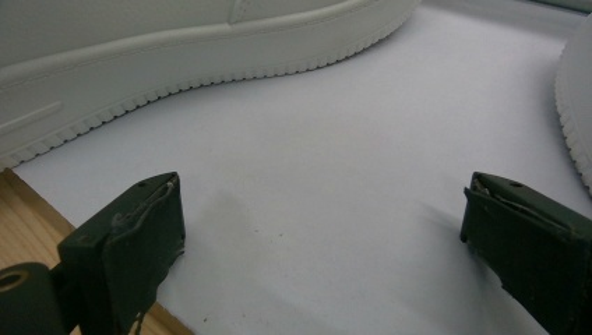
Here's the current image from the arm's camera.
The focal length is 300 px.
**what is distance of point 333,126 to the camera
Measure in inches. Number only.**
5.1

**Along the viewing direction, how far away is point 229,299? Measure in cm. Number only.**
8.9

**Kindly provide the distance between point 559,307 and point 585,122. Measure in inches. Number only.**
3.5

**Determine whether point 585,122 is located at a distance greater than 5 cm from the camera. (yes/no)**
Yes.

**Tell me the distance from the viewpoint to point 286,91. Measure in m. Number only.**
0.144

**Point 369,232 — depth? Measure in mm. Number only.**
101

